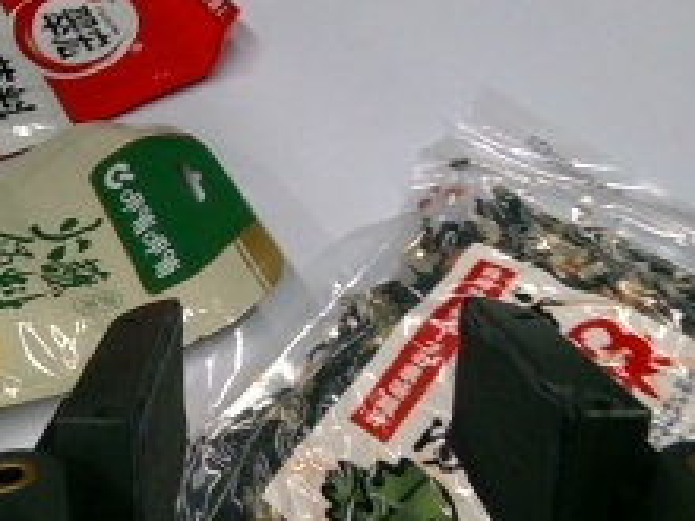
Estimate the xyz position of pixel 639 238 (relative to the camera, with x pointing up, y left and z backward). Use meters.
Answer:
(0.007, -0.099, -0.250)

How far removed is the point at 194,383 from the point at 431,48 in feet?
0.691

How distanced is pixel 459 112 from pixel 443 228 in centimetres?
8.5

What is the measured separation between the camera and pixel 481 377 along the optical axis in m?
0.094

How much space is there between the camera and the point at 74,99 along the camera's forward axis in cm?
31.8

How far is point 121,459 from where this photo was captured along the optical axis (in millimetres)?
67

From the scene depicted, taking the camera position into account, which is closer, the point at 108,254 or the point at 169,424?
the point at 169,424

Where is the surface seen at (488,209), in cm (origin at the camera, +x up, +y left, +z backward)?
(1.8, -5.0, -26.0)

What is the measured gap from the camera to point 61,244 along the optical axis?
10.18 inches

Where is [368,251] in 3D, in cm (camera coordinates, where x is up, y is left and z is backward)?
(0.3, -0.7, -24.7)

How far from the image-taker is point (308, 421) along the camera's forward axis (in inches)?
7.76

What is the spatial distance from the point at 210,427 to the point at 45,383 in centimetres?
6.5

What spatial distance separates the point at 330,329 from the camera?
0.729 ft

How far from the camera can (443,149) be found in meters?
0.291

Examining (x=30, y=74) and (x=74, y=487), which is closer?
(x=74, y=487)

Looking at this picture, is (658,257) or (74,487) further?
(658,257)

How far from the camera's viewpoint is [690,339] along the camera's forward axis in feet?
0.727

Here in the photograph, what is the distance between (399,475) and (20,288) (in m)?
0.149

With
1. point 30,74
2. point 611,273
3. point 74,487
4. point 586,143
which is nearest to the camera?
point 74,487

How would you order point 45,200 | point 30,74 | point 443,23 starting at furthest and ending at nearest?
1. point 443,23
2. point 30,74
3. point 45,200

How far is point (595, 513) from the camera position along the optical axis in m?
0.075

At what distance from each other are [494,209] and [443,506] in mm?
117

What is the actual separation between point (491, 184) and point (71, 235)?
16.4 centimetres
